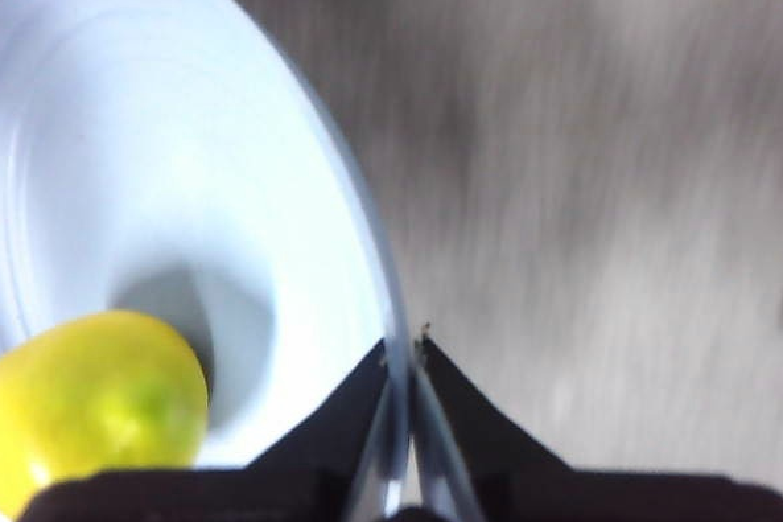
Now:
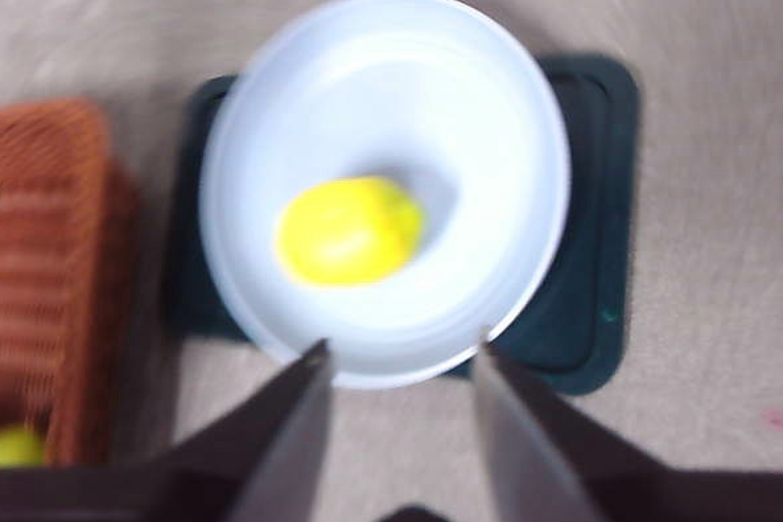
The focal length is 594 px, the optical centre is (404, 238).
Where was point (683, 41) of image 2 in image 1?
out of view
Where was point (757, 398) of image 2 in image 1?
out of view
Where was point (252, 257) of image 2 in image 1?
out of view
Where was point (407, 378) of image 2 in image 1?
out of view
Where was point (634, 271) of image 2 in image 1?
out of view
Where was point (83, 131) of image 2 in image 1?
out of view
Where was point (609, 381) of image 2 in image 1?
out of view
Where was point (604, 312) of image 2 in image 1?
out of view
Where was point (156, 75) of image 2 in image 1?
out of view
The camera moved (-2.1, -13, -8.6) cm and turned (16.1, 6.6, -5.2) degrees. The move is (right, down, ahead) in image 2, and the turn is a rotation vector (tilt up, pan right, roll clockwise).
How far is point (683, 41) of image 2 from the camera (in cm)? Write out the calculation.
In image 1: out of view, so can't triangulate
Estimated depth ≈ 27.2 cm
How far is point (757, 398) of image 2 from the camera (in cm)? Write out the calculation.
In image 1: out of view, so can't triangulate
Estimated depth ≈ 24.6 cm
